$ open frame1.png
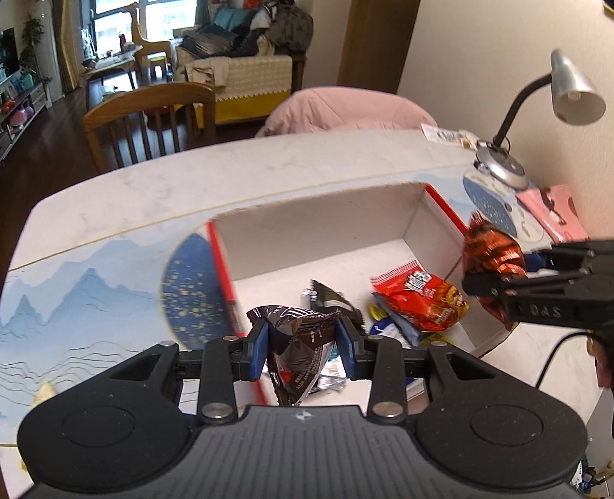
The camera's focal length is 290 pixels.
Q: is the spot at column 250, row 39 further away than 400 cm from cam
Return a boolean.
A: false
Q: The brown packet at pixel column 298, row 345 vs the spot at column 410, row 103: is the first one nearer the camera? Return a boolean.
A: true
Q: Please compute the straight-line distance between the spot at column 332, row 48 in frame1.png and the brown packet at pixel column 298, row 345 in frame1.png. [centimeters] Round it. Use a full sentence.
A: distance from the spot at column 332, row 48 in frame1.png to the brown packet at pixel column 298, row 345 in frame1.png is roughly 227 cm
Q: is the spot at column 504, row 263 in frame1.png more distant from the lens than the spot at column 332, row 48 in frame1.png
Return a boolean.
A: false
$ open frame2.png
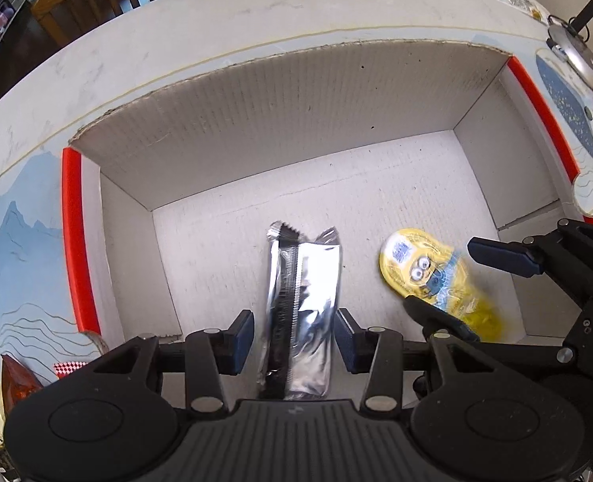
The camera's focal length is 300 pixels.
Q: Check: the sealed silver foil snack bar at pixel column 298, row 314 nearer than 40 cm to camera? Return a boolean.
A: true
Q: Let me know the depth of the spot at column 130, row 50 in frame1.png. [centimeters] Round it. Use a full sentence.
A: The spot at column 130, row 50 in frame1.png lies at roughly 250 cm from the camera.
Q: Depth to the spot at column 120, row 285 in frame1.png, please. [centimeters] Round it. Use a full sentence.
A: The z-distance from the camera to the spot at column 120, row 285 in frame1.png is 33 cm.
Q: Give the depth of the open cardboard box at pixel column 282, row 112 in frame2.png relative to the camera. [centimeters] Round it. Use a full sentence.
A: Measured from the camera, the open cardboard box at pixel column 282, row 112 in frame2.png is 16 cm away.
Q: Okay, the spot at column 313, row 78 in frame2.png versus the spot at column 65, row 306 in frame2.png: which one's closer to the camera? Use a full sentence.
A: Out of the spot at column 313, row 78 in frame2.png and the spot at column 65, row 306 in frame2.png, closest to the camera is the spot at column 313, row 78 in frame2.png.
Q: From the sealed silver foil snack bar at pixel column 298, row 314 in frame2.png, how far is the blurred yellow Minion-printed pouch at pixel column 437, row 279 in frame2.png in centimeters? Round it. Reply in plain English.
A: Straight-line distance, the sealed silver foil snack bar at pixel column 298, row 314 in frame2.png to the blurred yellow Minion-printed pouch at pixel column 437, row 279 in frame2.png: 10 cm.
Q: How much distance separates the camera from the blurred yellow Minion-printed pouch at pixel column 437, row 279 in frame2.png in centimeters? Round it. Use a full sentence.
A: The z-distance from the camera to the blurred yellow Minion-printed pouch at pixel column 437, row 279 in frame2.png is 20 cm.
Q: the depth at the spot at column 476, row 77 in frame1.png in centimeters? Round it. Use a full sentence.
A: The camera is separated from the spot at column 476, row 77 in frame1.png by 78 cm.
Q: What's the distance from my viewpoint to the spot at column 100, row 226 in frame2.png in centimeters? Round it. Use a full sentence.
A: In camera coordinates, the spot at column 100, row 226 in frame2.png has a depth of 12 cm.
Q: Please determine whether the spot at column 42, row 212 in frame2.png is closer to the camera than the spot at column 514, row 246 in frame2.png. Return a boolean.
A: false
